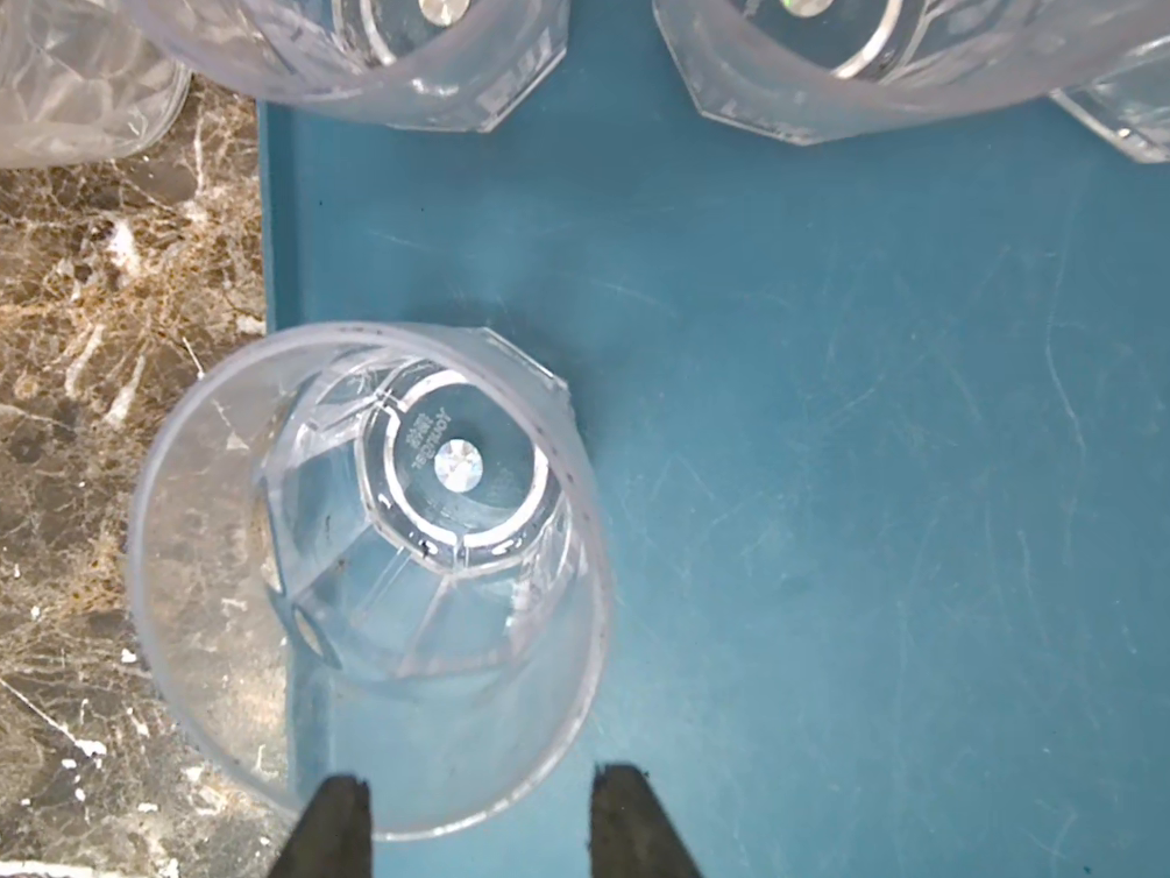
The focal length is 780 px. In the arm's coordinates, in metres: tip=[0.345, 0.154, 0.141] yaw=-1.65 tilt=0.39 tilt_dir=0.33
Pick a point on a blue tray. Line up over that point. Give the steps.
Blue tray: at (999, 394)
Where the gripper would land: (555, 522)
Offset right in the picture: about 0.110 m
Offset up in the picture: about 0.036 m
Picture right, in the arm's axes = (cos(yaw), sin(yaw)) = (cos(-1.65), sin(-1.65)) = (-0.079, -0.997)
Picture up, in the arm's axes = (-sin(yaw), cos(yaw)) = (0.997, -0.079)
Move = offset right * picture right + offset up * picture up = 0.110 * (-0.079, -0.997) + 0.036 * (0.997, -0.079) = (0.027, -0.113) m
New position = tip + move = (0.345, 0.154) + (0.027, -0.113) = (0.372, 0.041) m
Length of the move = sqrt(0.027^2 + (-0.113)^2) = 0.116 m
Already lined up (within 0.02 m)? 0.116 >= 0.02, so no
